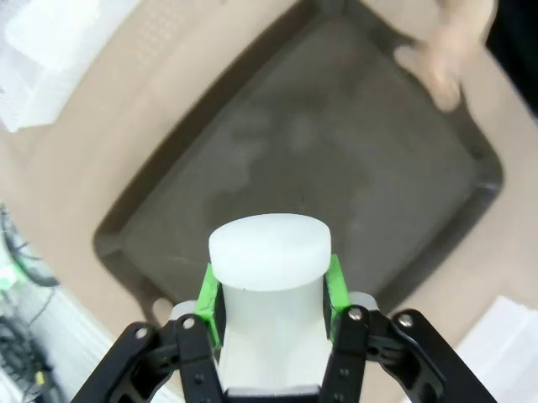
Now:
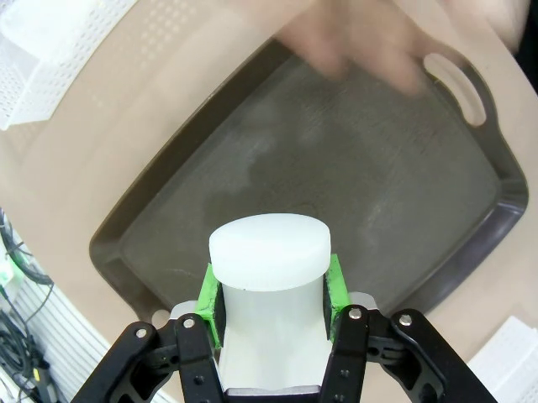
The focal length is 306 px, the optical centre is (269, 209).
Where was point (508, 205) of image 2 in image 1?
[485, 185]
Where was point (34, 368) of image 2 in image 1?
[38, 372]
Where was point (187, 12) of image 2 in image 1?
[179, 20]
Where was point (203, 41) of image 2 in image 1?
[194, 47]
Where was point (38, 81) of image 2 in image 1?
[43, 86]
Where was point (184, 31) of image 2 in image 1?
[177, 38]
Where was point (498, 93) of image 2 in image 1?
[470, 82]
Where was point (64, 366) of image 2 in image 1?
[66, 368]
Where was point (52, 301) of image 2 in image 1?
[54, 303]
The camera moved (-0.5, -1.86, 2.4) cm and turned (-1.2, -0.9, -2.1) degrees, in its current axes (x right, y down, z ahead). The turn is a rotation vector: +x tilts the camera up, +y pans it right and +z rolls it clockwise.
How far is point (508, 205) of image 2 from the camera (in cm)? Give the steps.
In image 1: (485, 185)
Lens distortion: too large to triangulate
Depth by eye ≈ 24.8 cm
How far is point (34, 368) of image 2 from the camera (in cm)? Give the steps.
In image 1: (38, 372)
Lens distortion: too large to triangulate
Depth by eye ≈ 50.3 cm
